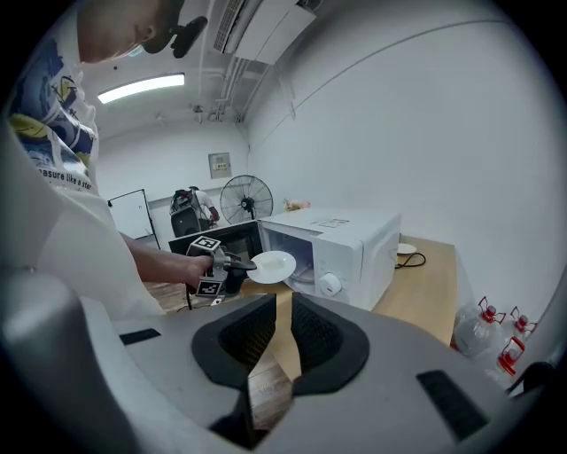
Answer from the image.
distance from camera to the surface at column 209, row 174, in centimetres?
Looks like 241.0cm.
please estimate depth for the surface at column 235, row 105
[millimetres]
Roughly 1998mm from the viewpoint.
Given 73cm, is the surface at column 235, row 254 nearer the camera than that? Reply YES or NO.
YES
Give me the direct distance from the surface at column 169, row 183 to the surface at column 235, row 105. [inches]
Straight line: 78.3in.
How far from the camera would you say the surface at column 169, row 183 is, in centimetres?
Its depth is about 204.7cm.
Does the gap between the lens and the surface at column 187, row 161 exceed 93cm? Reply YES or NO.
YES
